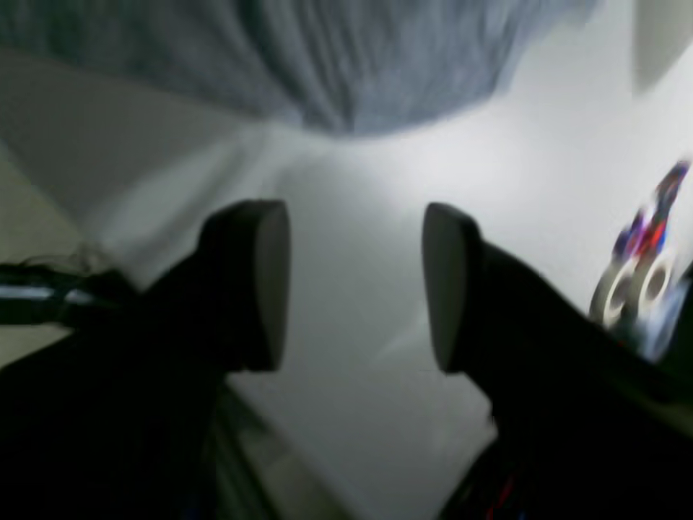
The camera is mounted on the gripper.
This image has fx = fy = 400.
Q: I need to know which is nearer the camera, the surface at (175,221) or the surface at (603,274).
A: The surface at (175,221).
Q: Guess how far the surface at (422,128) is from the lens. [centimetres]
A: I'd estimate 31.0 cm.
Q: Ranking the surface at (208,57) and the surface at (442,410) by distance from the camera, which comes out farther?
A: The surface at (442,410) is the farther one.
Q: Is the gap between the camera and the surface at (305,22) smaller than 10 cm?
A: no
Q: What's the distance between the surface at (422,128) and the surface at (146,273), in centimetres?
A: It's about 22.2 cm.
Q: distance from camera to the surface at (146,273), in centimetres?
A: About 23.0 cm from the camera.
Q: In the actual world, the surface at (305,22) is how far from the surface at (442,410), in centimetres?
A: Roughly 43.8 cm in a straight line.
